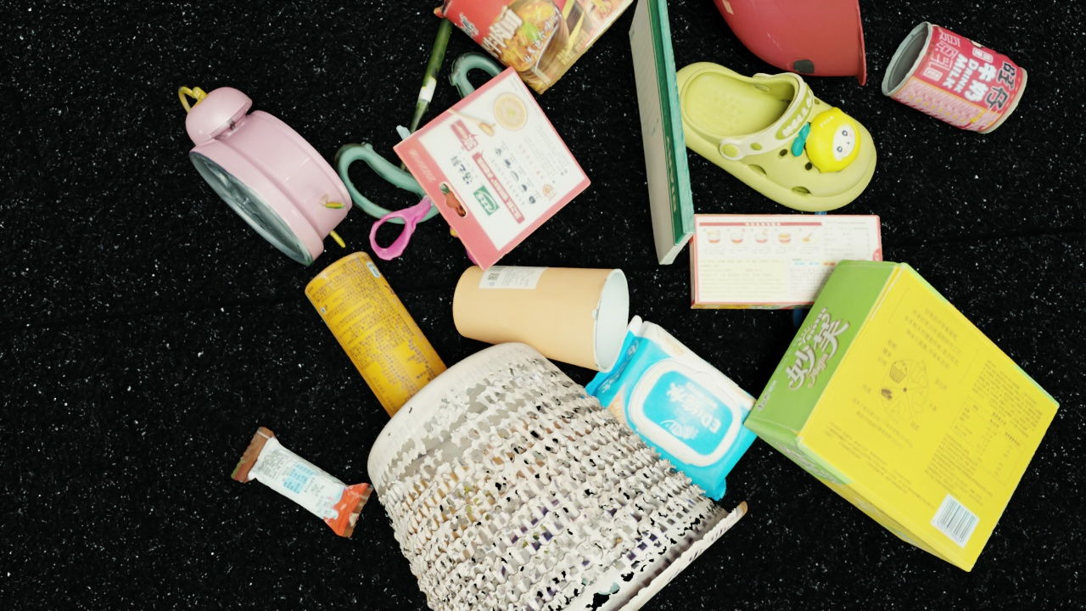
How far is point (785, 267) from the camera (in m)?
0.64
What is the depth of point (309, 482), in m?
0.60
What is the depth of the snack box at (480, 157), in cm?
60.9
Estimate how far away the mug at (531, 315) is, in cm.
60.2
